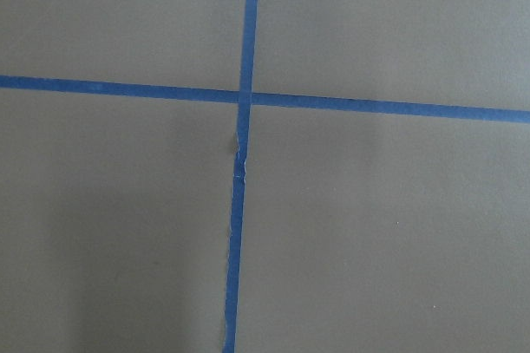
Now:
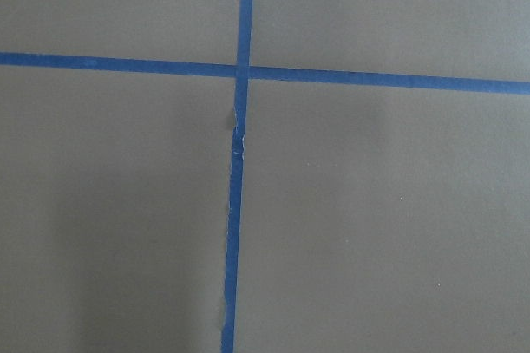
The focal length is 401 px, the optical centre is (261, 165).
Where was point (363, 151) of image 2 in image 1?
[362, 176]
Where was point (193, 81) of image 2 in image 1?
[197, 107]
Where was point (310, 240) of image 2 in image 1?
[309, 263]
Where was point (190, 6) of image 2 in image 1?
[194, 34]
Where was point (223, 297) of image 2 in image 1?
[223, 319]
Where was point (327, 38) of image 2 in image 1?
[327, 66]
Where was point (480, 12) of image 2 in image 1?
[474, 42]
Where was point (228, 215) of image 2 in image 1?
[229, 237]
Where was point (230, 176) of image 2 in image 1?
[231, 199]
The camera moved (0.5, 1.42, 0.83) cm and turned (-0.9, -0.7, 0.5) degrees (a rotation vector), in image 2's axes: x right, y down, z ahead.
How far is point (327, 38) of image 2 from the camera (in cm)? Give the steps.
Same point in image 1: (327, 66)
Lens distortion: small
Without the rotation = (327, 66) rotated by (0.9, 0.7, -0.5) degrees = (331, 58)
Disparity in y = 58 - 38 = 20 px
Pixels from centre = 58 - 165 = -107 px
Depth = (focal length × move down - pixels from centre × move ahead) / disparity = (401 × 1.42 - (-107) × 0.83) / 20 = (569.42 - (-88.81)) / 20 = 658.23 / 20 = 32.9 cm
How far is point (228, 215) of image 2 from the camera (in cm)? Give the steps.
Same point in image 1: (229, 237)
Lens distortion: small
Without the rotation = (229, 237) rotated by (0.9, 0.7, -0.5) degrees = (235, 231)
Disparity in y = 231 - 215 = 16 px
Pixels from centre = 231 - 165 = 66 px
Depth = (focal length × move down - pixels from centre × move ahead) / disparity = (401 × 1.42 - 66 × 0.83) / 16 = (569.42 - 54.78) / 16 = 514.64 / 16 = 32.2 cm
